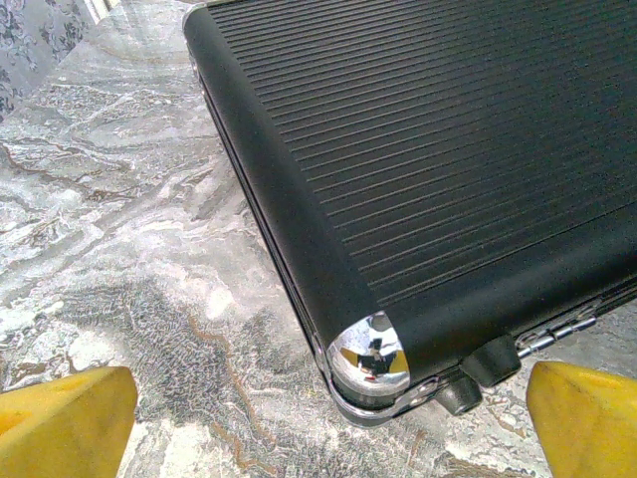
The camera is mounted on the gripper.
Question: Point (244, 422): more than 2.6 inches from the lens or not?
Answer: yes

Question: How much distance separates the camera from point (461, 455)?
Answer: about 5.0 inches

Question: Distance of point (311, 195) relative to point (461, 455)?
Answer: about 3.9 inches

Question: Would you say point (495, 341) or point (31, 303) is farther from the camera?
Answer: point (31, 303)

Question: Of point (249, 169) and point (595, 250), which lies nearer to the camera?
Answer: point (595, 250)

